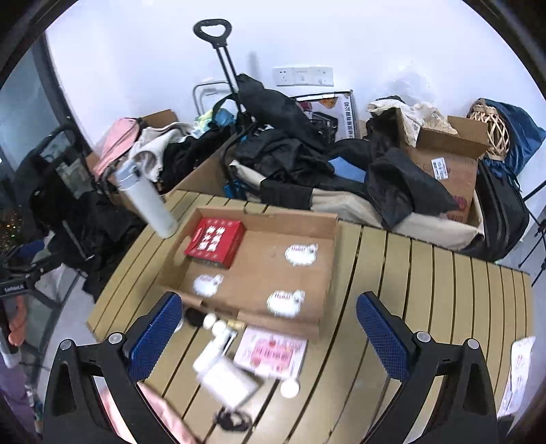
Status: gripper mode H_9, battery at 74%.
<question>How far are the pink printed card at column 271, row 352 and point column 109, row 297 from each other? [mm] Roughly is fine.</question>
<answer>464</answer>
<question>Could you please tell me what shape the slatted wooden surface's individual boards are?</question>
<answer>Long, narrow strips</answer>
<question>Less than 1000 millimeters between the lens and point column 240, row 264? (Y/N)</question>
<answer>Y</answer>
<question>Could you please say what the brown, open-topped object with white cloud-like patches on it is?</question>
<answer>It is a shallow cardboard box.</answer>
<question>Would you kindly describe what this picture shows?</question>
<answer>A gripper with blue-padded fingers is held over a slatted wooden table with an open cardboard box and small items on it, while bags, clothes and boxes are piled up behind.</answer>
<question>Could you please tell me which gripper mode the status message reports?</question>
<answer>H_9</answer>
<question>Hey, which is nearer the camera, point column 192, row 250 or the pink printed card at column 271, row 352?</question>
<answer>pink printed card at column 271, row 352</answer>
